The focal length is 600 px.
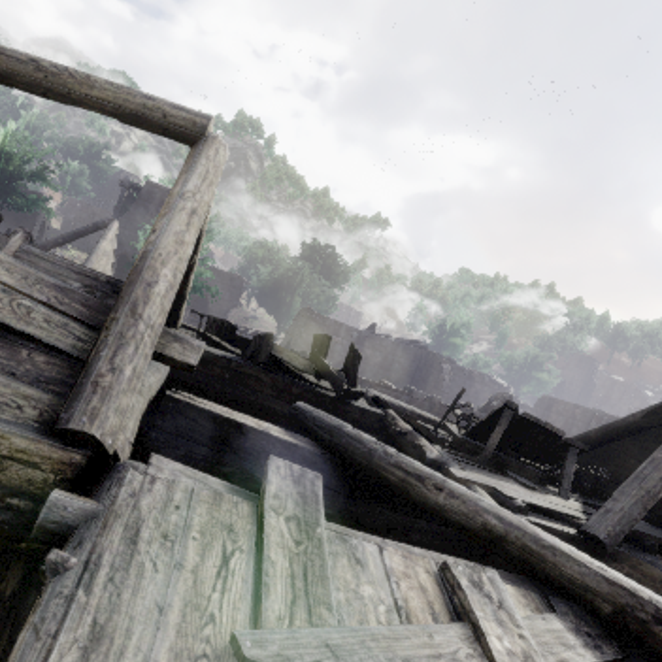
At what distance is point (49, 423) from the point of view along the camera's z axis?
13.9 ft

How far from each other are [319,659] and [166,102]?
6.99 metres

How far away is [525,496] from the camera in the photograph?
27.1 ft

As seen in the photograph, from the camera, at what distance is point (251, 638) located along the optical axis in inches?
116

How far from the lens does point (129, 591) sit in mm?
3058

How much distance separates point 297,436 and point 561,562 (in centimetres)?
321

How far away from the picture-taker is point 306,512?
4.38m

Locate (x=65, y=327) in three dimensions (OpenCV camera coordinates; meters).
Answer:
(-2.28, -0.01, 5.07)

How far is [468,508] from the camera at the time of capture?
5746 mm

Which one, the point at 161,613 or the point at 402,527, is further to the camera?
the point at 402,527

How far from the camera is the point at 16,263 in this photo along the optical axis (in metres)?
5.41

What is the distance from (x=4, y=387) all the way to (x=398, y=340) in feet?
148

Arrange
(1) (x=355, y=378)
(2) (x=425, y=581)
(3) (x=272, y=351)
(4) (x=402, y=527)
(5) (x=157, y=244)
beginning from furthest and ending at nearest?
(1) (x=355, y=378)
(3) (x=272, y=351)
(4) (x=402, y=527)
(5) (x=157, y=244)
(2) (x=425, y=581)

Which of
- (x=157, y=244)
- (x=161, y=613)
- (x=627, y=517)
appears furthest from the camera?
(x=627, y=517)

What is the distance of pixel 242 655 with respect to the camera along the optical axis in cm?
284

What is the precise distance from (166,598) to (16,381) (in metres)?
2.23

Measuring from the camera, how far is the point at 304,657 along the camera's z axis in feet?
9.86

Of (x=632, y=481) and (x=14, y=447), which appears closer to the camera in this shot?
(x=14, y=447)

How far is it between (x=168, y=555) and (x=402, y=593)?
1.69 m

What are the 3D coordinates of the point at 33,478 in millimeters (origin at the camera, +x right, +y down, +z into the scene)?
(-2058, 1023, 3970)

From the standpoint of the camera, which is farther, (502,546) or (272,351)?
(272,351)

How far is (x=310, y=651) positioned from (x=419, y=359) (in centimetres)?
4605

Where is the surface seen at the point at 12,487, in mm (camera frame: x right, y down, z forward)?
(-2193, 1083, 3940)
